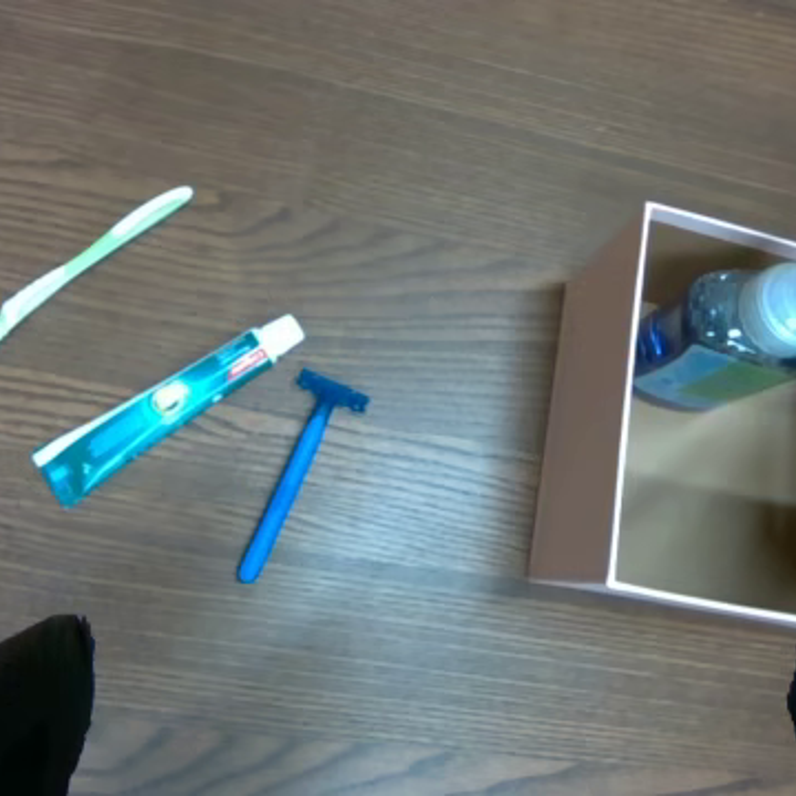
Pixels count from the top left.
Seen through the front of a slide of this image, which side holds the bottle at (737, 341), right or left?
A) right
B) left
A)
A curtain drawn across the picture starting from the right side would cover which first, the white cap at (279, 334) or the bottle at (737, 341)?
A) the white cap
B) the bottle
B)
